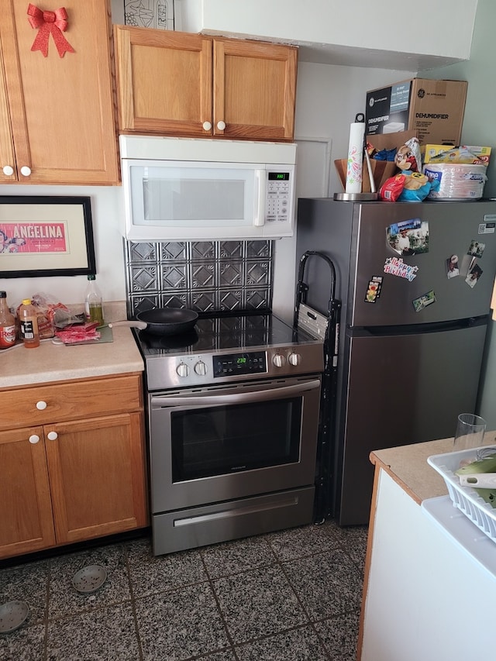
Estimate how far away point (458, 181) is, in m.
2.178
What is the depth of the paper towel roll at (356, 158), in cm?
213.9
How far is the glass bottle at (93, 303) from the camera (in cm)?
234.8
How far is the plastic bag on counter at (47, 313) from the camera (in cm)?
227.7
